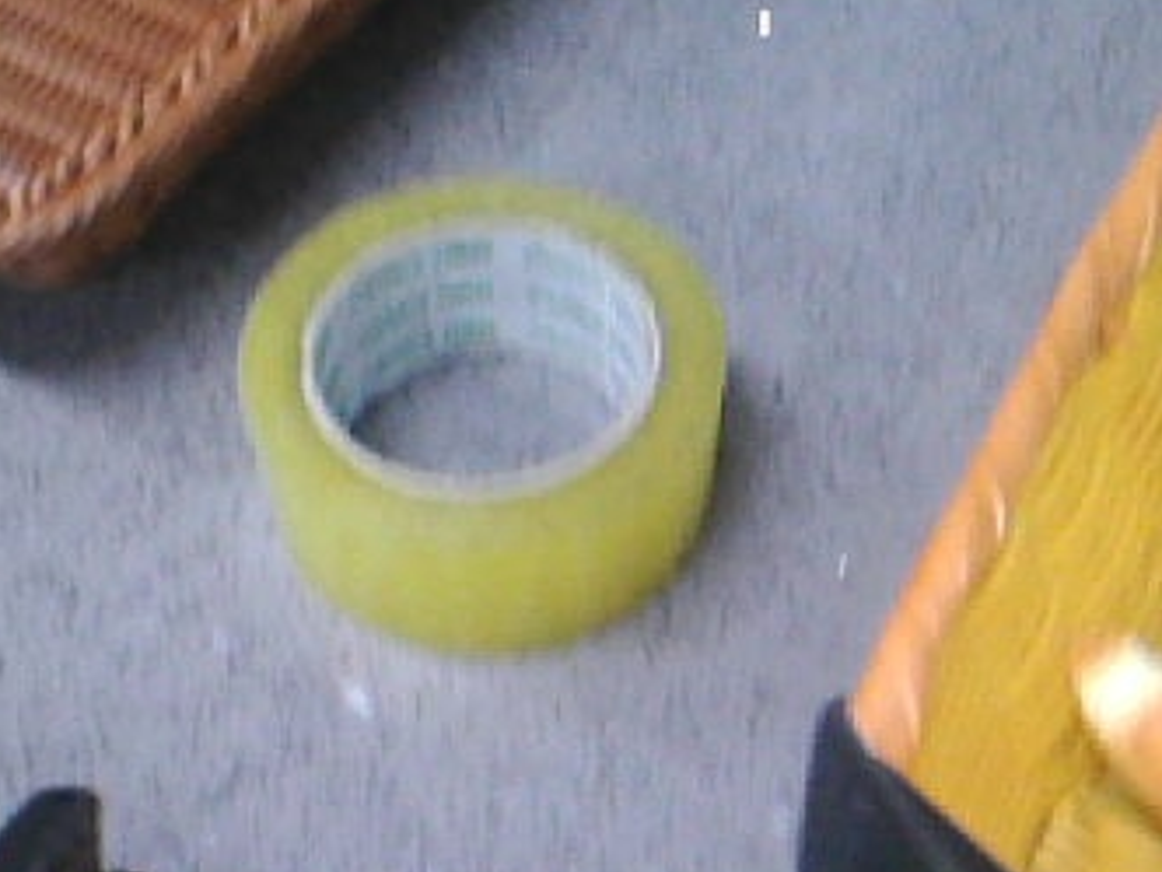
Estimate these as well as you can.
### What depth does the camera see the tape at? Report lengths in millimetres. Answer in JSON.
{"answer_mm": 423}

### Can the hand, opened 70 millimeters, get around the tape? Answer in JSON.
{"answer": false}

